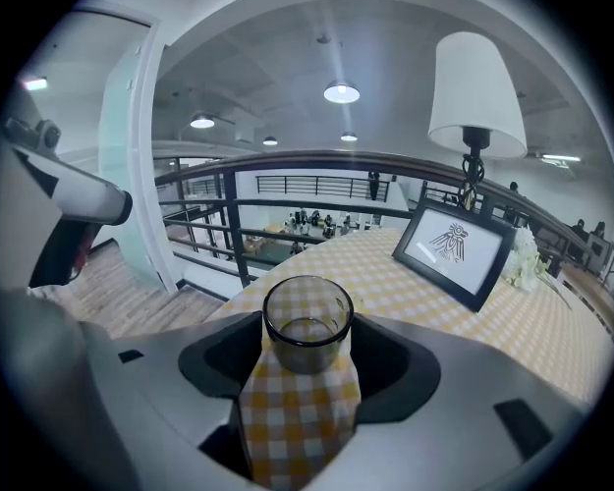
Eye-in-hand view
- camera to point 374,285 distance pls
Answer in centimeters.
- In camera coordinates, point 374,285 has a depth of 16.7 cm.
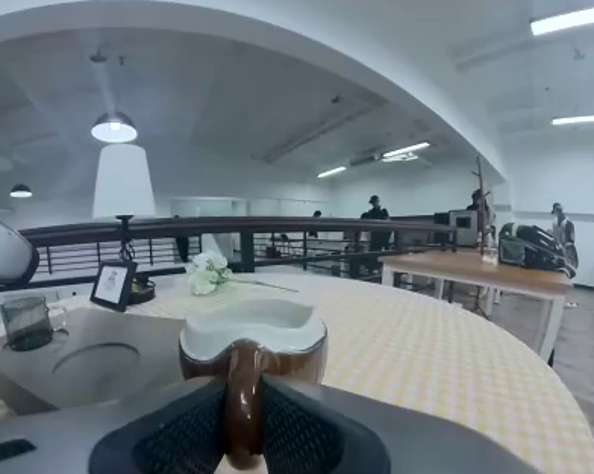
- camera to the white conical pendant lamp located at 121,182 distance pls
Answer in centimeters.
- In camera coordinates, the white conical pendant lamp located at 121,182 has a depth of 40.4 cm.
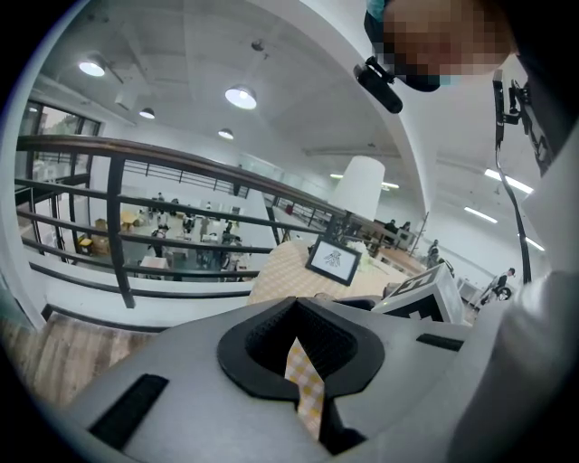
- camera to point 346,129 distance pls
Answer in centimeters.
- In camera coordinates, point 346,129 has a depth of 292.6 cm.
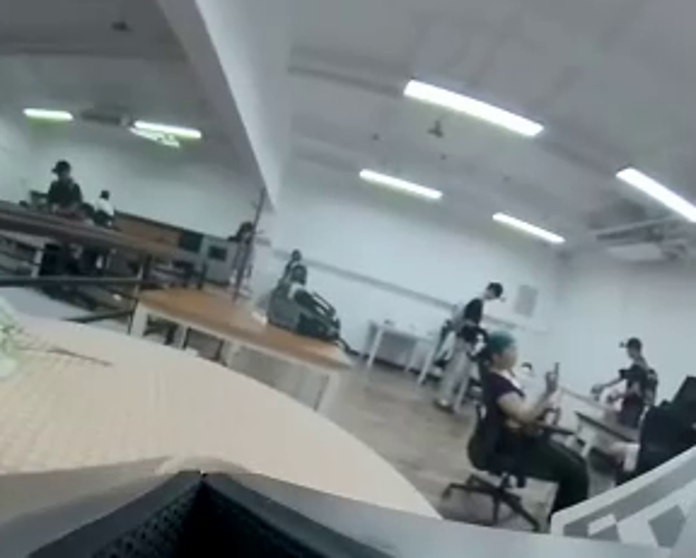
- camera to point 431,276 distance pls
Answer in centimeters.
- In camera coordinates, point 431,276 has a depth of 657.3 cm.
